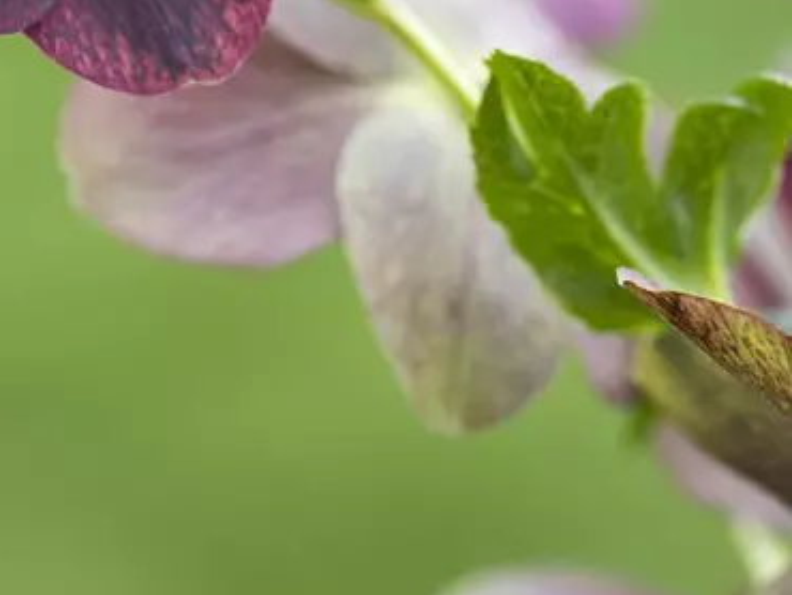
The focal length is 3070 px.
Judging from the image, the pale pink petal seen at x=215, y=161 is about 39 millimeters long.
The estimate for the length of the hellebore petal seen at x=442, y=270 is 39 millimeters.
